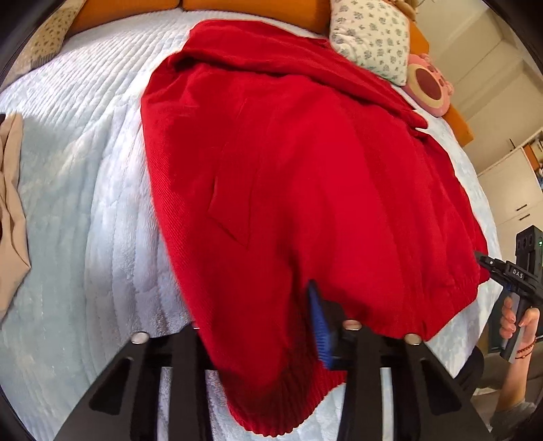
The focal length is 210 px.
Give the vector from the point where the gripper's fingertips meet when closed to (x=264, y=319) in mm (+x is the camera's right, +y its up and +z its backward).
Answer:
(-4, -8, 32)

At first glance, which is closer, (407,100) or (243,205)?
(243,205)

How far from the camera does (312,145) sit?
15.6 centimetres

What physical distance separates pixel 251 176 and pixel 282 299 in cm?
7.7

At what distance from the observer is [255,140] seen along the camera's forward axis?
0.478ft

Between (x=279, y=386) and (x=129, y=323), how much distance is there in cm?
9.0

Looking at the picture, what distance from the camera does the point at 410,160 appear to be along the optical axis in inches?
8.23

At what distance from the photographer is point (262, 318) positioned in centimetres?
9.7

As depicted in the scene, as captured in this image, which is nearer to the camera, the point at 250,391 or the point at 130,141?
the point at 250,391

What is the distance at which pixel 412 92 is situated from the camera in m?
0.65

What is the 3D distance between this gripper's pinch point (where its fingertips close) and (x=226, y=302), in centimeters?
4.6

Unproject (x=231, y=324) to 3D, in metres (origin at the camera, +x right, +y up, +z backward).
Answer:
(-0.019, -0.040, -0.086)

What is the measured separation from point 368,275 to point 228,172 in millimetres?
108

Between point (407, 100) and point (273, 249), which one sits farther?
point (407, 100)

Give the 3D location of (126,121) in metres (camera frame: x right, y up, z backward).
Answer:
(-0.132, 0.100, -0.132)

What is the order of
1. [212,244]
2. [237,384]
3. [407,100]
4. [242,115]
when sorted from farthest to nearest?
1. [407,100]
2. [242,115]
3. [212,244]
4. [237,384]

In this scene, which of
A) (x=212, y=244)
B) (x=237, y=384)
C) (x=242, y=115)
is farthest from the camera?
(x=242, y=115)

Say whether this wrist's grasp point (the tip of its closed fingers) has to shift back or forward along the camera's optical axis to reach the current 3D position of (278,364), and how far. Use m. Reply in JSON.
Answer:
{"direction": "back", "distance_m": 0.039}

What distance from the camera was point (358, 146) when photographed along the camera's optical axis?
6.25 inches

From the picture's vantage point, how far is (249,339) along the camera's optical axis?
0.09 m

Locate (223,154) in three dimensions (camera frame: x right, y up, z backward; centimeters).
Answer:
(-3.4, 5.3, -13.1)

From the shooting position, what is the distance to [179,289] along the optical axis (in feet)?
0.36

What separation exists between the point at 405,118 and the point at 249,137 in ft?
1.05

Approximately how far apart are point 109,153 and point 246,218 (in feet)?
0.42

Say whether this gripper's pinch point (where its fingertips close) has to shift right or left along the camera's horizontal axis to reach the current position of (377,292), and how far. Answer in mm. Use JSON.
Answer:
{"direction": "right", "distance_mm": 64}

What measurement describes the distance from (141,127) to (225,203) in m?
0.12

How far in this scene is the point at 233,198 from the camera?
11.9 centimetres
